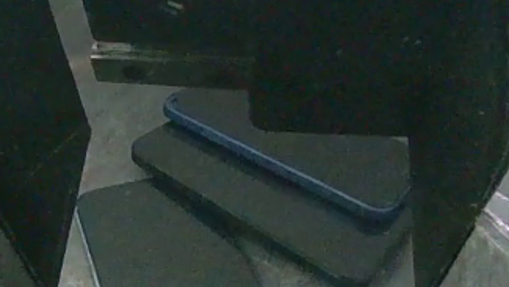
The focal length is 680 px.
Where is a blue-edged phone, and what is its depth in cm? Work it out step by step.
Location: (351, 168)
Edge pixels: (165, 112), (408, 187)
Size in pixels = sqrt((408 - 165)**2 + (187 - 112)**2) = 254 px
Real size ~ 3.8 cm
Depth = focal length * real size / size in pixels = 680 * 3.8 / 254 = 10.2 cm
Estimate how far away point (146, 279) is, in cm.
11.9
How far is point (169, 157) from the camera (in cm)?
9.9
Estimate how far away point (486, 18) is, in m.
0.075
